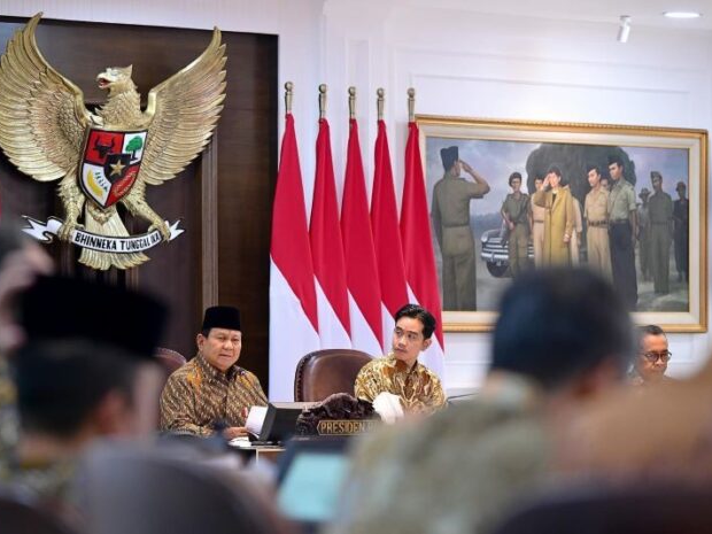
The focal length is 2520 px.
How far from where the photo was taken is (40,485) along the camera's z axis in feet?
12.0

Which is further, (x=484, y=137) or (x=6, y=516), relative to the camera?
(x=484, y=137)

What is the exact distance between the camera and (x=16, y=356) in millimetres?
3784

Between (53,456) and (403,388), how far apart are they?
31.2 feet

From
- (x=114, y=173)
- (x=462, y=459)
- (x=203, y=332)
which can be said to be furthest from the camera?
(x=114, y=173)

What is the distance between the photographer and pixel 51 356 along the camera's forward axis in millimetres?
3733

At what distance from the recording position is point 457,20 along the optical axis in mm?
17978

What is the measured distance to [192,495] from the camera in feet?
10.4

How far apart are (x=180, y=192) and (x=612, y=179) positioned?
12.1 ft

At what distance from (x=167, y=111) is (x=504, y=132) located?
296cm

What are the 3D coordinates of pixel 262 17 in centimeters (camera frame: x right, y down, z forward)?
(-63, -167, 1689)

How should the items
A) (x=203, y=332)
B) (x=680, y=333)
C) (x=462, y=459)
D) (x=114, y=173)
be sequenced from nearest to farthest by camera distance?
(x=462, y=459), (x=203, y=332), (x=114, y=173), (x=680, y=333)

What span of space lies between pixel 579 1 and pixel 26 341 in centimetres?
1363

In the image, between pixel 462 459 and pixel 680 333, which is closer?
pixel 462 459

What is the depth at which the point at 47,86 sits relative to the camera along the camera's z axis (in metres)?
15.7

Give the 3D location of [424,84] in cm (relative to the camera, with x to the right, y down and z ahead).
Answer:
(48, -129, 1783)

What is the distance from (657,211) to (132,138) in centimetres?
480

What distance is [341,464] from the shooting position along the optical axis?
190 inches

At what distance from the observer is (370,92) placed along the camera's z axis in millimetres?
17183

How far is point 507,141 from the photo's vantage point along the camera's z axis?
18.2m

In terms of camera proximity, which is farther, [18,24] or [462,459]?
[18,24]

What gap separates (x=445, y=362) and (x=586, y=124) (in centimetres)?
219

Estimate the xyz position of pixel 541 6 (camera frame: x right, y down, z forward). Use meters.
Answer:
(1.30, -1.82, 17.61)
